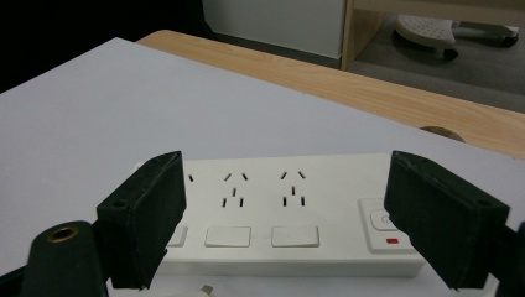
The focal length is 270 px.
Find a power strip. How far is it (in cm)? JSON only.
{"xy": [285, 218], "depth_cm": 18.2}
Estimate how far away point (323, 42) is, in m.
1.380
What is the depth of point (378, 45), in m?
1.592
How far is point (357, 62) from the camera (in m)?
1.483
